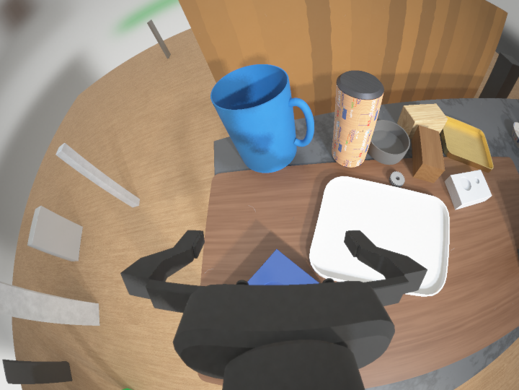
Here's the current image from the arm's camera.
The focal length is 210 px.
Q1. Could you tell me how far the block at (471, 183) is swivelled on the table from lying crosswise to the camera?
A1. 3 deg

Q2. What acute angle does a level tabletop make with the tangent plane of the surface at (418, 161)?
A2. 90 deg

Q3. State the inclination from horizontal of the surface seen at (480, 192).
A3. 0 deg

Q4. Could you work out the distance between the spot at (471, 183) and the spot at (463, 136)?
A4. 12.5 centimetres

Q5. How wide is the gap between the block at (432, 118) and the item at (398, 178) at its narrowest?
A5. 8.1 centimetres

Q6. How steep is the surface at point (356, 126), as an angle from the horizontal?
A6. 90 deg

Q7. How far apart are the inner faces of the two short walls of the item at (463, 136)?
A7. 11.6 centimetres

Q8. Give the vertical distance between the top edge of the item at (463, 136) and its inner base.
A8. 1.1 centimetres

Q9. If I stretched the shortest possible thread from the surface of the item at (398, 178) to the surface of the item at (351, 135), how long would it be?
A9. 4.5 centimetres

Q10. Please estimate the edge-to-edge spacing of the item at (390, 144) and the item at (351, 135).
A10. 0.5 centimetres

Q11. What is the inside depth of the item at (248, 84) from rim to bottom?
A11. 12.2 centimetres

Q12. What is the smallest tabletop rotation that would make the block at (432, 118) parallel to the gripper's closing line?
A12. 7 deg

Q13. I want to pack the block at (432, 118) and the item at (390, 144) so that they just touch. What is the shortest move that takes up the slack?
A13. 1.8 centimetres

